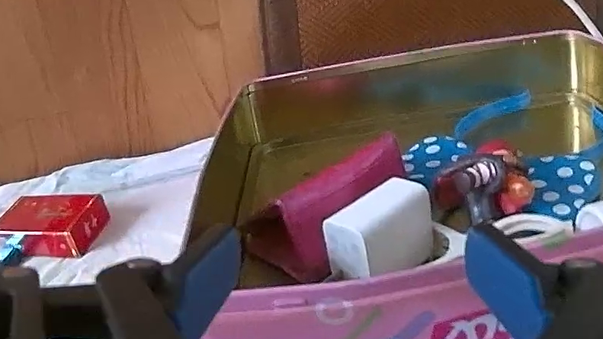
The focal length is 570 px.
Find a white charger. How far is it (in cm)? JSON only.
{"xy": [379, 239], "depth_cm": 28.0}
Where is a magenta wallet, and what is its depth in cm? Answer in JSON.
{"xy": [327, 205], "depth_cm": 31.1}
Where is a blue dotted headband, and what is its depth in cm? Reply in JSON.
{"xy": [564, 185], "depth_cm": 33.9}
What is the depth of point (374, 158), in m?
0.348
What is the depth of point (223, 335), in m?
0.201
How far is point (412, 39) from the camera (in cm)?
55.2
